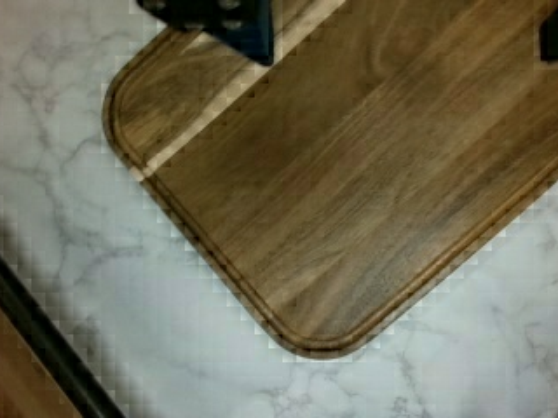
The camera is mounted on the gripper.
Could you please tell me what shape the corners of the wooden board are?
The corners of the board are rounded.
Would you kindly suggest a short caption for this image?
Wooden board on a marble-patterned surface
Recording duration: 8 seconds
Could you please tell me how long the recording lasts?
The recording lasts 8 seconds.
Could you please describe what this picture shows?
A brown wooden board with a grooved edge and a pale stripe lies on a white and grey marble-patterned surface, with dark gripper parts visible at the top.
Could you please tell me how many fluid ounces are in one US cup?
There are 8 US fluid ounces in one US cup.
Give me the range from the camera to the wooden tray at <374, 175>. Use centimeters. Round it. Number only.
44
